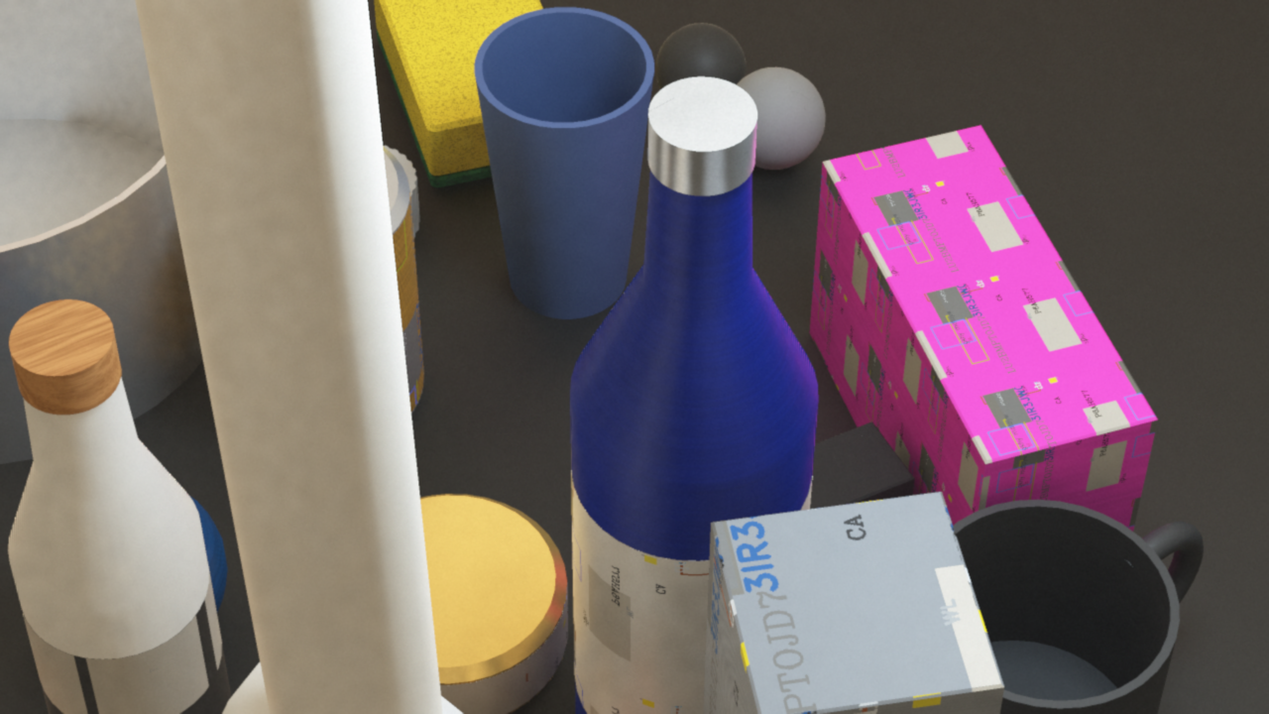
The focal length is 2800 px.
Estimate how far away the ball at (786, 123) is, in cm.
118.4
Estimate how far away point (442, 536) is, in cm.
101.0
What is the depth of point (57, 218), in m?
1.161
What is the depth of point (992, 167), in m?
1.051
